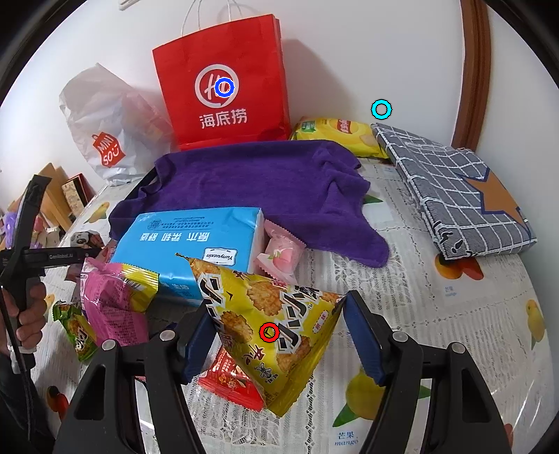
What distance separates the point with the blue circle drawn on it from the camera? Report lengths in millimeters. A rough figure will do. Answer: 291 mm
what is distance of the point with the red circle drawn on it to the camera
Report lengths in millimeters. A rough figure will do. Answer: 84 mm
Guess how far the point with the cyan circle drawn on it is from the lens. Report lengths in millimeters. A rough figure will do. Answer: 397 mm
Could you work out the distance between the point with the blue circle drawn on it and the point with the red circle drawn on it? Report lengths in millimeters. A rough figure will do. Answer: 371 mm
